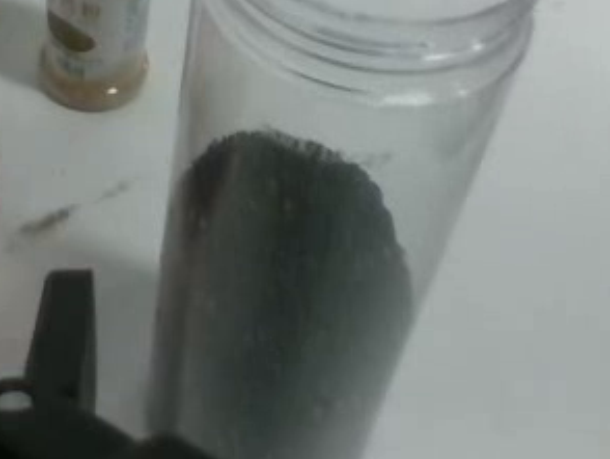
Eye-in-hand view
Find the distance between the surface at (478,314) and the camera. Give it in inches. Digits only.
15.8
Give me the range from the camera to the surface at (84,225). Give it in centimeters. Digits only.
39.8
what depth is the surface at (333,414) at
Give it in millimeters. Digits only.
310
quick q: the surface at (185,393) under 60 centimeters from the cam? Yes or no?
yes
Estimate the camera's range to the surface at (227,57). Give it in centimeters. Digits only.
22.9
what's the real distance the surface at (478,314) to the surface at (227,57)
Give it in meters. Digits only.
0.193
